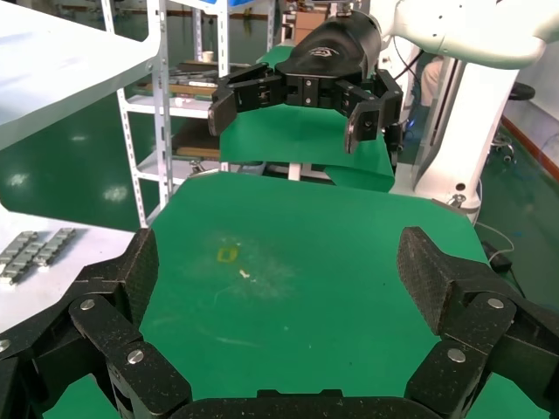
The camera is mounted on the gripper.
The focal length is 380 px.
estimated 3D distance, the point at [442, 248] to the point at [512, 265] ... 190.1 centimetres.
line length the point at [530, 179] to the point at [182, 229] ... 352.5 centimetres.
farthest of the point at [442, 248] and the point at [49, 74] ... The point at [442, 248].
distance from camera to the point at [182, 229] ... 71.6 centimetres.
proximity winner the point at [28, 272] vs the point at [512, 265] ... The point at [28, 272].
